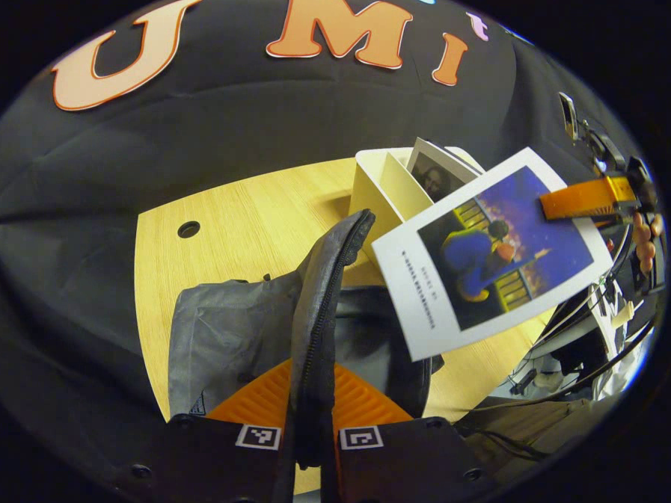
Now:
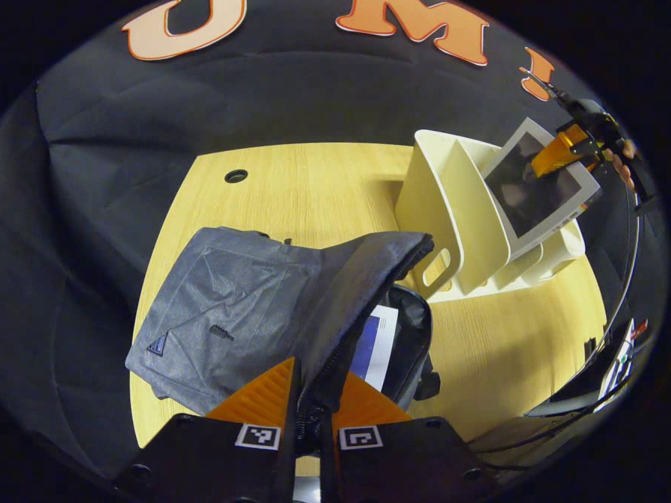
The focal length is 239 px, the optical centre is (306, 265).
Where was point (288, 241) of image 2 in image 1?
[266, 277]
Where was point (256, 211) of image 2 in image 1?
[224, 260]
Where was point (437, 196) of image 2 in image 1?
[392, 211]
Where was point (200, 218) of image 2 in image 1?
[171, 281]
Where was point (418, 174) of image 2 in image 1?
[366, 193]
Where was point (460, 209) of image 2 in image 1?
[407, 212]
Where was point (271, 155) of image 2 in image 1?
[214, 199]
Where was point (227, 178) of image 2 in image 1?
[179, 233]
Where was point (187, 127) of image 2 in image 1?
[124, 186]
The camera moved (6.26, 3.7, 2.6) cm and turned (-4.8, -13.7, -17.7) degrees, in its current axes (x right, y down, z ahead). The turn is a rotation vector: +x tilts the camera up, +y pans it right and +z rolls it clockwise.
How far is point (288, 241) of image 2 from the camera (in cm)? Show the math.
Same point in image 1: (266, 277)
Lens distortion: small
With the camera's turn undone = (266, 277) rotated by (4.8, 13.7, 17.7) degrees = (324, 253)
Parallax in x = 324 - 288 = 36 px
Pixels from centre = 324 - 306 = 18 px
Depth = (focal length · move right - pixels from centre · move ahead) / parallax = (239 · 6.26 - 18 · 2.6) / 36 = (1496.14 - 46.8) / 36 = 1449.34 / 36 = 40.3 cm
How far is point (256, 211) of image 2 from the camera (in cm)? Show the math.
Same point in image 1: (224, 260)
Lens distortion: too large to triangulate
Depth ≈ 45.0 cm
